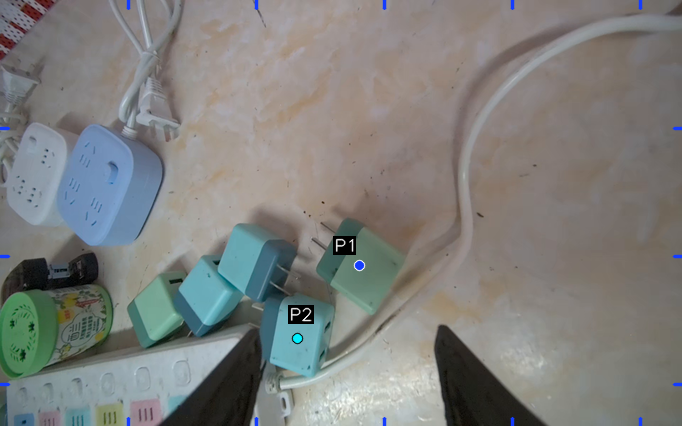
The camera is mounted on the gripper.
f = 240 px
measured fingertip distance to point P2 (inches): 2.9
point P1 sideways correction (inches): right: 0.4
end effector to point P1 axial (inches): 2.2
